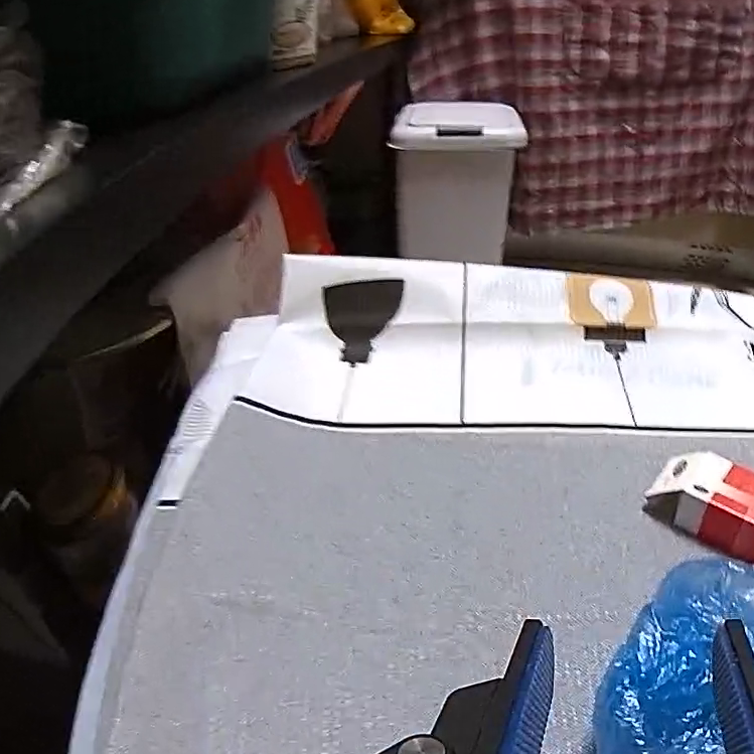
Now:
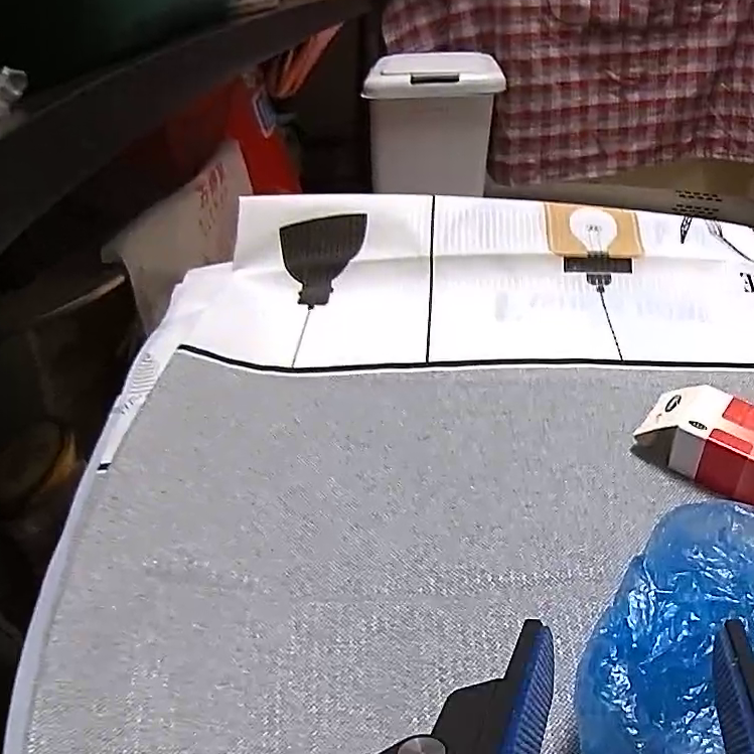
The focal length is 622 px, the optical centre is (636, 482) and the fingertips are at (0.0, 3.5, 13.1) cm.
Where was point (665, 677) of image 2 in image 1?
[668, 703]
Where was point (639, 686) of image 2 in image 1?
[646, 708]
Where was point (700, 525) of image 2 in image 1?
[699, 578]
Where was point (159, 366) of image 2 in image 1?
[215, 414]
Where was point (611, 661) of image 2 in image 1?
[624, 687]
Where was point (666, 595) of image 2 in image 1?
[670, 636]
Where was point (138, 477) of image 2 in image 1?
[204, 516]
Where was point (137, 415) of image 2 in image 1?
[199, 458]
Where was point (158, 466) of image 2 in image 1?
[221, 507]
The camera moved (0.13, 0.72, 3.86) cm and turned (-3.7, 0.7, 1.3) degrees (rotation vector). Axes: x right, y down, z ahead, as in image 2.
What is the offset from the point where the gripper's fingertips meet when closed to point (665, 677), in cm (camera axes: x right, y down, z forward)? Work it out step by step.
In image 1: (668, 703)
Lens distortion: too large to triangulate
Depth ≈ 14.1 cm
Right of the camera ≈ 0.7 cm
Down from the camera ≈ 4.6 cm
From the fingertips = (right, down, depth) − fingertips = (0.7, 4.6, 14.1) − (0.0, 3.5, 13.1) = (0.7, 1.1, 1.0) cm
Between the fingers? maybe
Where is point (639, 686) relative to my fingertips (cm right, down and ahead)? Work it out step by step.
In image 1: (646, 708)
Lens distortion: too large to triangulate
Depth ≈ 13.9 cm
Right of the camera = (x − centre x) × depth ÷ focal length = (639 − 636) × 13.9 ÷ 622 = 0.1 cm
Down from the camera = (y − centre y) × depth ÷ focal length = (686 − 482) × 13.9 ÷ 622 = 4.6 cm
From the fingertips = (right, down, depth) − fingertips = (0.1, 4.6, 13.9) − (0.0, 3.5, 13.1) = (0.1, 1.1, 0.8) cm
Between the fingers? maybe
